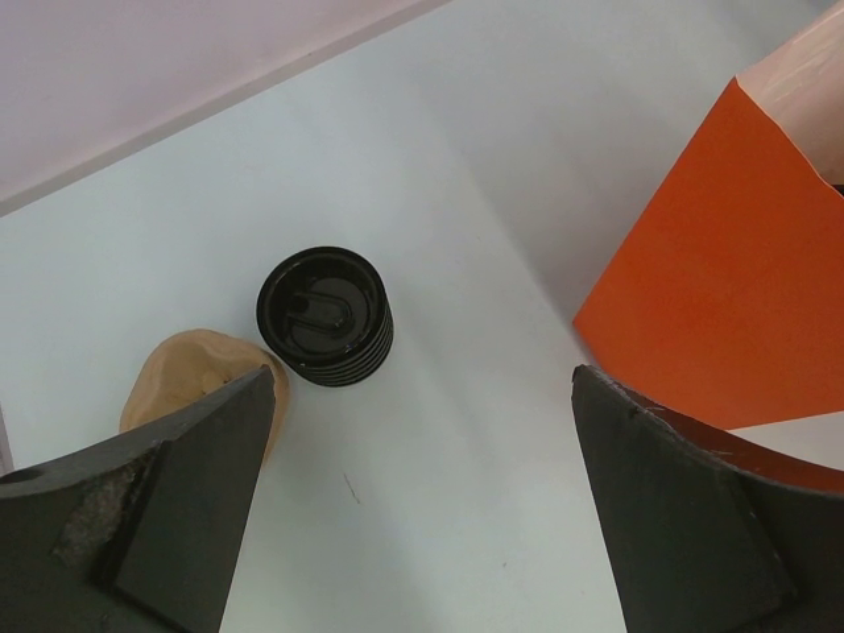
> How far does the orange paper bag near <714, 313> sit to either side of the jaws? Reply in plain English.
To be in line with the orange paper bag, the fingertips should slide 13.2 cm right.
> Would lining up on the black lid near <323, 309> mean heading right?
No
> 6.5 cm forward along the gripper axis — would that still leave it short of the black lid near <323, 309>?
Yes
